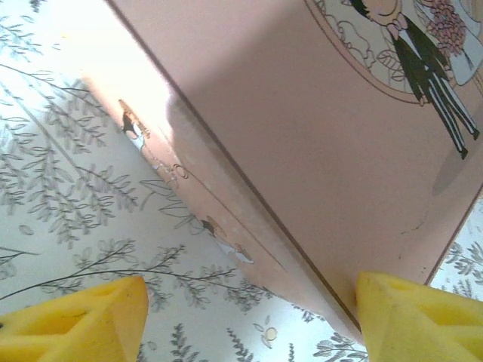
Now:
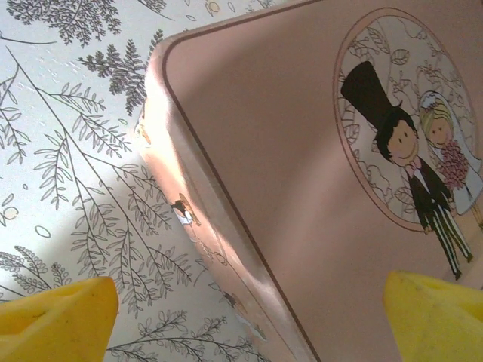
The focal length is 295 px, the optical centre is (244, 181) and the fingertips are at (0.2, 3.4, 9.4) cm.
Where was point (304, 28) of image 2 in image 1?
out of view
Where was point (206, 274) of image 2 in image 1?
[155, 197]
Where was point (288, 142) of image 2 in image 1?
out of view
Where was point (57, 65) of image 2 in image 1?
out of view
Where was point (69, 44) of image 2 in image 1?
out of view
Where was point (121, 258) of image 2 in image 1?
[43, 180]
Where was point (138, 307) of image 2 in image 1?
[72, 236]
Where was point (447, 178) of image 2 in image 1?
[441, 42]
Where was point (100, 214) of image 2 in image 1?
[10, 129]
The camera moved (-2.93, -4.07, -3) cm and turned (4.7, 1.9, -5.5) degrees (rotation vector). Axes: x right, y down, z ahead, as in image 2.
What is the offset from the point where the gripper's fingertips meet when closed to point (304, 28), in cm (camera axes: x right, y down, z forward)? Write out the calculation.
Match in image 1: out of view, so can't triangulate
Depth by eye ≈ 12.7 cm
Right of the camera = (x - centre x) * depth / focal length = (304 - 244) * 12.7 / 295 = 2.6 cm
Down from the camera = (y - centre y) * depth / focal length = (28 - 181) * 12.7 / 295 = -6.6 cm
Offset = (right, down, depth) - fingertips = (2.6, -6.6, 12.7) - (0.2, 3.4, 9.4) = (2.4, -10.0, 3.3) cm
If I closed now, would that point be between the fingertips? no
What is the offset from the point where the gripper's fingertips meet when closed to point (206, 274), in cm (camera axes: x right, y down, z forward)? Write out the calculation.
Match in image 1: (155, 197)
Lens distortion: small
Without the rotation = (155, 197) rotated by (-4.7, -1.9, 5.5) degrees = (141, 212)
Parallax in x = 141 - 206 = -65 px
Pixels from centre = 141 - 244 = -103 px
Depth = (focal length * move right - pixels from centre * move ahead) / parallax = (295 * (-2.93) - (-103) * (-3)) / (-65) = (-864.35 - 309) / (-65) = -1173.35 / (-65) = 18.1 cm
Right of the camera = (x - centre x) * depth / focal length = (206 - 244) * 18.1 / 295 = -2.3 cm
Down from the camera = (y - centre y) * depth / focal length = (274 - 181) * 18.1 / 295 = 5.7 cm
Offset = (right, down, depth) - fingertips = (-2.3, 5.7, 18.1) - (0.2, 3.4, 9.4) = (-2.5, 2.3, 8.7) cm
If I closed now, would that point be between the fingertips? no
